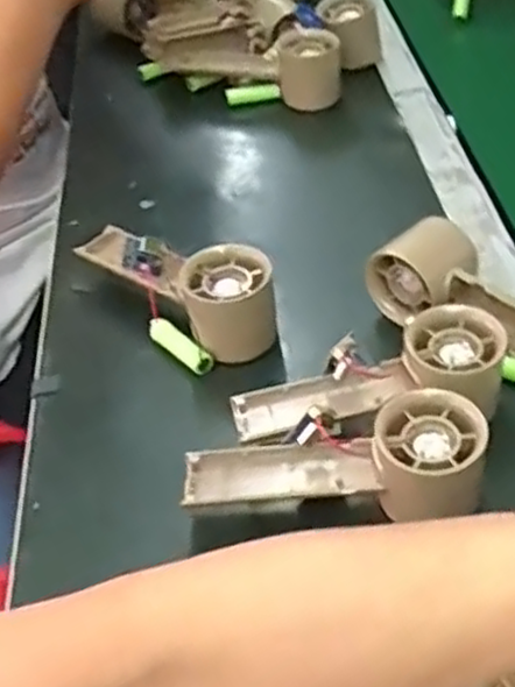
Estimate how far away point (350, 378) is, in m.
0.458
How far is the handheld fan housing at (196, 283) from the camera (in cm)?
56.9
